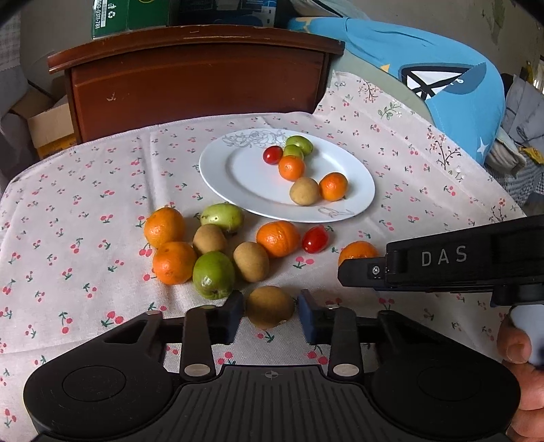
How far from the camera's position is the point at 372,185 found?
278 millimetres

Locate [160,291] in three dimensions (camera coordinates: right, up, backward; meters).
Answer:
(-0.081, -0.041, -0.167)

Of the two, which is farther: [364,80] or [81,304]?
[364,80]

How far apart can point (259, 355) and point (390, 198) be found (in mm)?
244

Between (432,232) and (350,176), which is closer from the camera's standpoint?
(432,232)

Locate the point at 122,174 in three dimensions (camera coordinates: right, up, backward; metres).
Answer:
(-0.183, 0.074, -0.264)

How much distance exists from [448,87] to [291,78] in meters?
0.271

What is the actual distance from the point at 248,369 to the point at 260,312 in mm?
84

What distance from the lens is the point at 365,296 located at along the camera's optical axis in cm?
18.3

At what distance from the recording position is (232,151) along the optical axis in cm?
30.4

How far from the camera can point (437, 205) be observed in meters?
0.296

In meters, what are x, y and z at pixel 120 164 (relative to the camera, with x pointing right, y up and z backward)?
(-0.196, 0.091, -0.277)

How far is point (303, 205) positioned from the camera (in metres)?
0.243

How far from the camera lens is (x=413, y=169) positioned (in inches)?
12.76

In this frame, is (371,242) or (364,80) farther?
(364,80)

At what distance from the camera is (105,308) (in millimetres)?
148

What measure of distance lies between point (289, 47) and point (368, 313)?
41.8 cm

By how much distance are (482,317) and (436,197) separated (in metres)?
0.189

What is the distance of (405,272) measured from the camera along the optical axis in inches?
3.47

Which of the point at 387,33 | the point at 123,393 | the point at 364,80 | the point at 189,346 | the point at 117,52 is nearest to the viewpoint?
the point at 123,393

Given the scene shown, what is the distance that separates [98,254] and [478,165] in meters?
0.434

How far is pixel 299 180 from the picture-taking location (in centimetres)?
24.0

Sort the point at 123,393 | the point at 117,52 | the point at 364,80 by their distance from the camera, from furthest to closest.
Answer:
the point at 364,80, the point at 117,52, the point at 123,393
